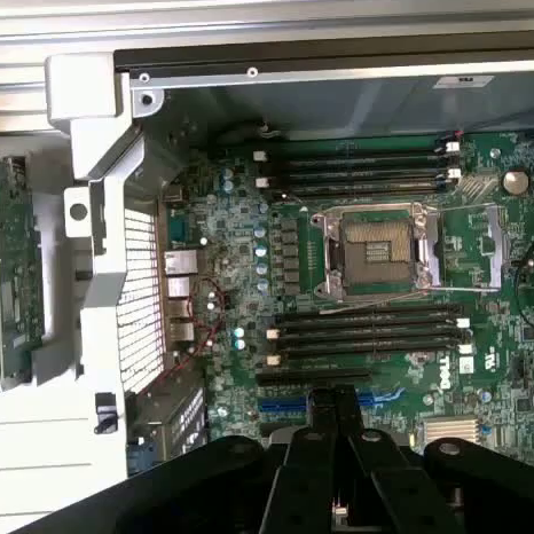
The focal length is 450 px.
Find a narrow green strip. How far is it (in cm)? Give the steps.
Location: (16, 265)
Edge pixels: (13, 157), (23, 381)
Size in pixels = √((23 - 13)² + (381 - 157)²) = 224 px
Physical size ≈ 16.3 cm
Distance from the camera = focal length × physical size / size in pixels = 450 × 16.3 / 224 = 32.7 cm
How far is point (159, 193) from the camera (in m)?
0.301
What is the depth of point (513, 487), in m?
0.086
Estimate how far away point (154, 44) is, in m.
0.370
